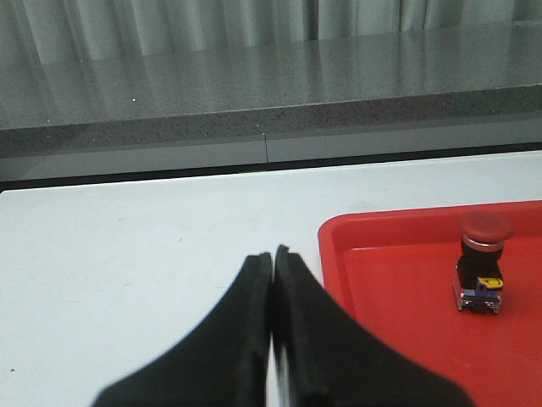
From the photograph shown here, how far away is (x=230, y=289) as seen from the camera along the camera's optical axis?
0.314 ft

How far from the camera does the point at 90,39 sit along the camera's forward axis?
1106mm

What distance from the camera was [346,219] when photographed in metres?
0.424

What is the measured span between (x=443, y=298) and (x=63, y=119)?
0.563 meters

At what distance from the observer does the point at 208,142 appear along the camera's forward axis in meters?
0.617

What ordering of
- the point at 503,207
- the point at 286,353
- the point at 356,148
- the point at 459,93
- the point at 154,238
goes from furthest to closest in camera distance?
the point at 356,148 > the point at 459,93 > the point at 154,238 > the point at 503,207 > the point at 286,353

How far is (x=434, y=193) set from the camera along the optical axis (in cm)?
51.7

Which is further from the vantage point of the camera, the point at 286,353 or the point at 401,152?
the point at 401,152

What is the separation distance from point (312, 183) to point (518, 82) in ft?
1.021

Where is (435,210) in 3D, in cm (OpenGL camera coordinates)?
(16.6, -2.6, -42.1)

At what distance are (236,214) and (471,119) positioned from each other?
35.5 centimetres

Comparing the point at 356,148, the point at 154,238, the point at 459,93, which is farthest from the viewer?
the point at 356,148

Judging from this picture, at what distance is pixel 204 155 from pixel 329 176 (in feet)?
0.626

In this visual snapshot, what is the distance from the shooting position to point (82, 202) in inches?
23.09

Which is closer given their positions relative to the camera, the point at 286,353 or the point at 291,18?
the point at 286,353

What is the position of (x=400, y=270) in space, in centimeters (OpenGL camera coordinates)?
(12.1, -7.9, -38.9)

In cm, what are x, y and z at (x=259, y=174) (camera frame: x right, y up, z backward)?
(-1.8, 1.6, -61.6)

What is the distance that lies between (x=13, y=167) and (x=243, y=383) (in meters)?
0.706

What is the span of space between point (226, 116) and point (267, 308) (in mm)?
515

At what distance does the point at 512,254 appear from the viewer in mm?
394

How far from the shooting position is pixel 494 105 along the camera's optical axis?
22.30 inches

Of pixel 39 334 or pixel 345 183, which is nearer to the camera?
pixel 39 334

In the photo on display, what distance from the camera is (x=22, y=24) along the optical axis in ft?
3.691
